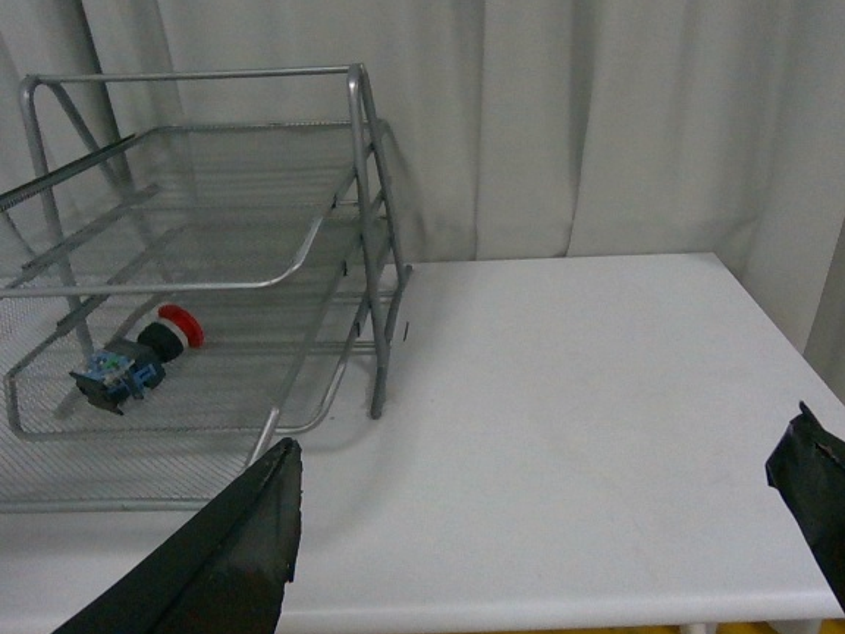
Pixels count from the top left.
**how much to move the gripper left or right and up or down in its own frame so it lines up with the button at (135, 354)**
It's 23.2 cm left and 15.0 cm down in the gripper's frame.

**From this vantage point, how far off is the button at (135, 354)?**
Approximately 38.7 cm.

